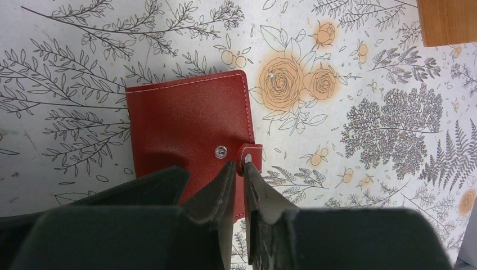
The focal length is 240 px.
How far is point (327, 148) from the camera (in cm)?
22.2
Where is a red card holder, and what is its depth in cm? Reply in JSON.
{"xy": [191, 116], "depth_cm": 15.2}
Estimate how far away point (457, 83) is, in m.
0.283
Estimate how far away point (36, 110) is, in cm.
13.2
